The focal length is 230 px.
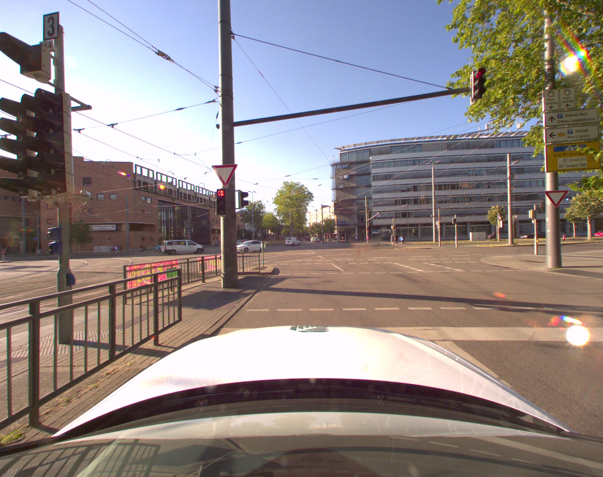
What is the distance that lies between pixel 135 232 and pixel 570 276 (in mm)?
67044

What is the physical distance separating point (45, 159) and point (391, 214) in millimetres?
61581

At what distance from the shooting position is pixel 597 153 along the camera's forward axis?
9.53 metres

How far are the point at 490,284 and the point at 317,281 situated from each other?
5.49 m

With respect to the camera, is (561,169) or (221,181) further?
(561,169)

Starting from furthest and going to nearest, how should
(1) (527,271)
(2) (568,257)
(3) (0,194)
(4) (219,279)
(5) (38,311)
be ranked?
(3) (0,194) > (2) (568,257) > (1) (527,271) > (4) (219,279) > (5) (38,311)

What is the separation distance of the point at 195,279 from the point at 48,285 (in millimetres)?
6478

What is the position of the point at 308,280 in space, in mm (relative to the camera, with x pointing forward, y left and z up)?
(8405, -252, -1495)

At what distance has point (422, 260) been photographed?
14629 mm

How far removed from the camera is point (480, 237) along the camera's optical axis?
39612 mm

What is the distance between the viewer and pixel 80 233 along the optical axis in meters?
47.1

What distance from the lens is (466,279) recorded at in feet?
26.7

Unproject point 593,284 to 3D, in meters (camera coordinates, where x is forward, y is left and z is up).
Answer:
(6.88, -8.86, -1.37)

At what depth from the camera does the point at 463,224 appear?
189 ft

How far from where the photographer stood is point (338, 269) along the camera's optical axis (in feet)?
37.2

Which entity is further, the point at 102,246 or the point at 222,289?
the point at 102,246

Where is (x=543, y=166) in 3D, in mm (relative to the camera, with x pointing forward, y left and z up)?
(9985, -10625, 3135)

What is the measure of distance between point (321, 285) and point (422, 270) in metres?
5.58

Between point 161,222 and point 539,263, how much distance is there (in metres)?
71.3

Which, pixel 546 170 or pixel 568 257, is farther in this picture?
pixel 568 257

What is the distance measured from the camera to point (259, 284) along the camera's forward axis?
799 centimetres

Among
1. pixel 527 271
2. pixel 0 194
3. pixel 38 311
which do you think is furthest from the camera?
pixel 0 194

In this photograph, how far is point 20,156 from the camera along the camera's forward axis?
3.42 meters
